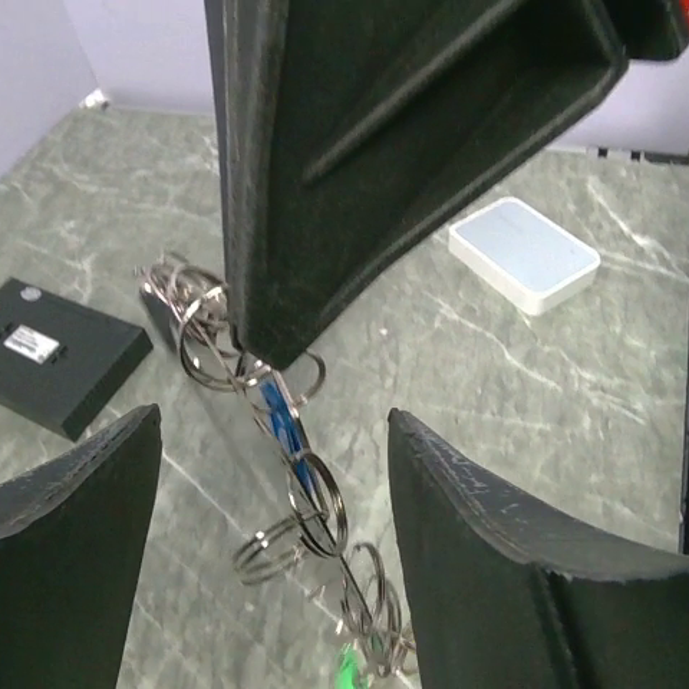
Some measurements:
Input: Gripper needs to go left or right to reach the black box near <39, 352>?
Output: Left!
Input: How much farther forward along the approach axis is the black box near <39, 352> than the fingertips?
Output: Close to 225 mm.
